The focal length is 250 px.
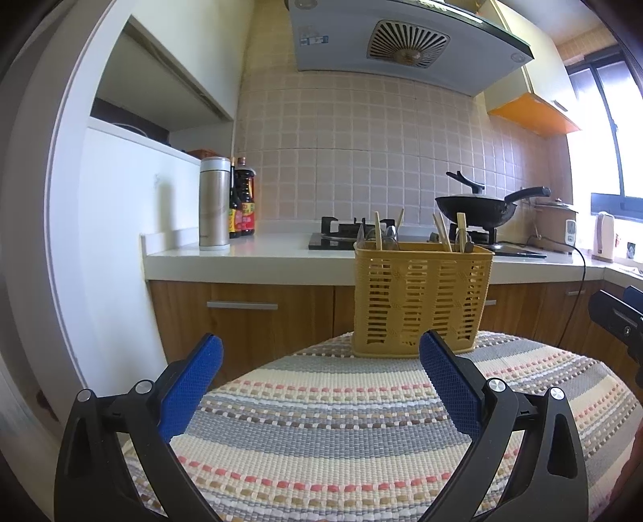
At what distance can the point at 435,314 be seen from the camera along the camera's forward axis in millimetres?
285

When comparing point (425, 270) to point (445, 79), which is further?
point (445, 79)

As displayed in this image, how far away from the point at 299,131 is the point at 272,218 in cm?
38.6

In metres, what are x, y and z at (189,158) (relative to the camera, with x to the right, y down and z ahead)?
(-0.372, -0.305, 0.580)

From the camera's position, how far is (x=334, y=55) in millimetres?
745

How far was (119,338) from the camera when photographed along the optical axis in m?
0.328

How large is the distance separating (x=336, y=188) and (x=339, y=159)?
0.412ft

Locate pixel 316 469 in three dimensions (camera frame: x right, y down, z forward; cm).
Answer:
(-0.4, 16.2, 14.8)

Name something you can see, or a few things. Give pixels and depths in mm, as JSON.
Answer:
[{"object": "bench", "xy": [342, 442], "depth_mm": 177}]

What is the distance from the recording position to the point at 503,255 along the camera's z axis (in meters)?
0.519

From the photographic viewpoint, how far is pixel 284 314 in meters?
0.453

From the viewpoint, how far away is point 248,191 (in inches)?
32.60

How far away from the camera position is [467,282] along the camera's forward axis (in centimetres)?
27.1

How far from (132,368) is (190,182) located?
0.511 metres

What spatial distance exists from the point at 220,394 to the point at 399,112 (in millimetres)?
1155

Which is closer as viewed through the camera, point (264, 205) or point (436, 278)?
point (436, 278)

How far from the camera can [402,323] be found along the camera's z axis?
0.293 meters

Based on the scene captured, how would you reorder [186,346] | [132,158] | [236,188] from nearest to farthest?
[132,158]
[186,346]
[236,188]
